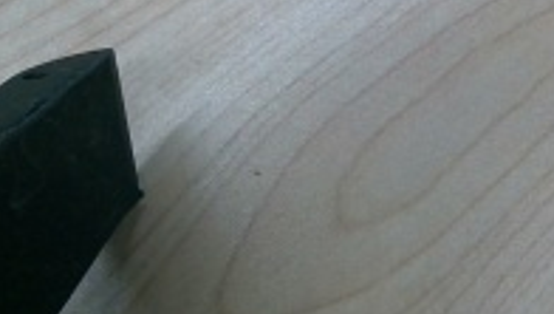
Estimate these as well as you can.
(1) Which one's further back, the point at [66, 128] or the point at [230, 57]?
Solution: point at [230, 57]
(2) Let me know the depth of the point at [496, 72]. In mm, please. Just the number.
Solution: 97
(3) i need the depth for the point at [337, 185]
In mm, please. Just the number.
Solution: 97
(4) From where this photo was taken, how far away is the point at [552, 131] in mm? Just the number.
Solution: 93
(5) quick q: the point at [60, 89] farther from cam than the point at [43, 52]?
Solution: no
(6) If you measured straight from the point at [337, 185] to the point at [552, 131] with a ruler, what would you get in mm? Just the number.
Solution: 36
